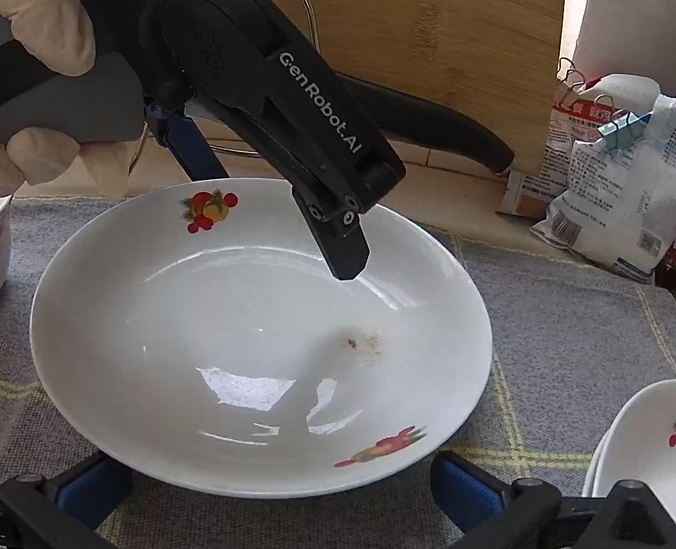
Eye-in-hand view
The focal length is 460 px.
**Question:** Give the pixel coordinates of a white plate. If it isn't there, say "none".
**Answer:** column 261, row 341

**Question:** depth check: point column 636, row 471 beyond point column 246, row 302?
**Answer:** nope

